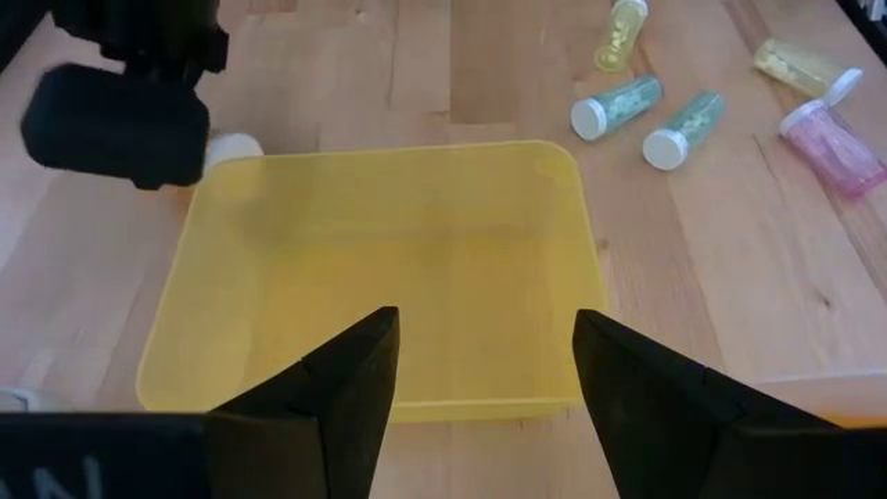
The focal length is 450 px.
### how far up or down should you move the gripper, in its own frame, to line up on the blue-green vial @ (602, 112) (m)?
Up: 0.042 m

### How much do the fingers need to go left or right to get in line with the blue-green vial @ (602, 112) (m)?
Right: 0.090 m

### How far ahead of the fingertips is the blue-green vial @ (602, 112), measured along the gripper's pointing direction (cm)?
21.0 cm

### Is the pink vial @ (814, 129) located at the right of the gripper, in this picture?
Yes

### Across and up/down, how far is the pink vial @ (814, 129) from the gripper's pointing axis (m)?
Right: 0.222 m; up: 0.034 m

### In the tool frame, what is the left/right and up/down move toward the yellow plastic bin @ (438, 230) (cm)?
Left: 1.6 cm; down: 2.5 cm

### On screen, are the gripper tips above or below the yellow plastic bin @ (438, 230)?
Below

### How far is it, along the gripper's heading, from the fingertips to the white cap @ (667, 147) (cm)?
19.3 cm

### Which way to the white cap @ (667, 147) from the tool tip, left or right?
Right

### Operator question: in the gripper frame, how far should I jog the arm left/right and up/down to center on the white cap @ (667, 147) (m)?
Right: 0.128 m; up: 0.022 m

